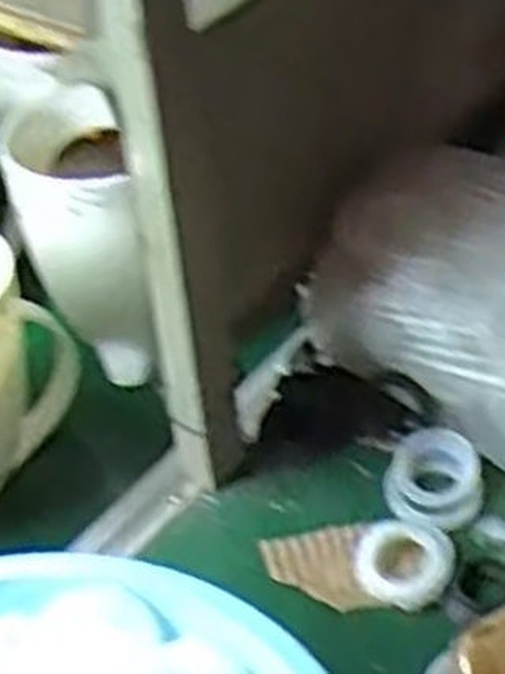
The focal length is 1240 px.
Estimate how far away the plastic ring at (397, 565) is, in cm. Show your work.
Edge pixels: (352, 565), (455, 565)
Physical span: about 6.9 cm
Apparent span = 455 - 352 = 103 px
Distance = focal length * physical span / apparent span = 1240 * 6.9 / 103 = 83.1 cm
